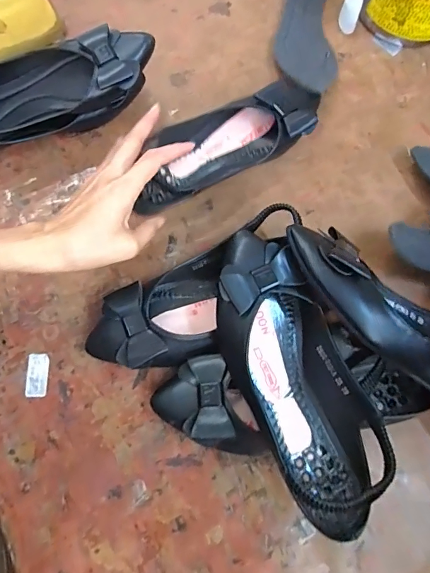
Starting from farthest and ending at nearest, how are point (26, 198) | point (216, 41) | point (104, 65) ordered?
point (216, 41) > point (26, 198) > point (104, 65)

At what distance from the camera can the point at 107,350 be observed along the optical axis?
39.4 centimetres

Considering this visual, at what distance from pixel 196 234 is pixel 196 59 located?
0.242 m

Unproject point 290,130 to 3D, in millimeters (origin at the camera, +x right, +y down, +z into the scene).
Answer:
(84, -176, 428)

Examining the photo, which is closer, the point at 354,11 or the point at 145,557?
the point at 145,557

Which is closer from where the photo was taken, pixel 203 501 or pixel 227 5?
pixel 203 501

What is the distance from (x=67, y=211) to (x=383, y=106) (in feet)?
1.339

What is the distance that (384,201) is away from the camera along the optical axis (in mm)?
468

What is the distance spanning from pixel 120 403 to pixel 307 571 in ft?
0.716

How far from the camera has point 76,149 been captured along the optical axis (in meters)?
0.459

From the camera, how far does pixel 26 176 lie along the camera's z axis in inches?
17.73

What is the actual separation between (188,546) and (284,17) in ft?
2.022

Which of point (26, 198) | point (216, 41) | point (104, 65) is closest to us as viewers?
point (104, 65)

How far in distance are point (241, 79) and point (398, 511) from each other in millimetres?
494

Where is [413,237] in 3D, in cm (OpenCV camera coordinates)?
(20.6, -5.5, 42.0)

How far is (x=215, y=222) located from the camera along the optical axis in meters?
0.455

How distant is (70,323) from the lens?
0.426 m

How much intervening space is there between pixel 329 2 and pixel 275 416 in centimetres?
57.5

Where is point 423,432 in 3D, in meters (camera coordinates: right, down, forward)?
(0.205, 0.138, 0.430)

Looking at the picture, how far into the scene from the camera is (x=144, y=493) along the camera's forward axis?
0.401m

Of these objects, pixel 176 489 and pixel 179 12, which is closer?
pixel 176 489

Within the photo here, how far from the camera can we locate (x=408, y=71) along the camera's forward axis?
1.644 ft

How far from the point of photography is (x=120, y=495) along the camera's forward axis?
0.399m
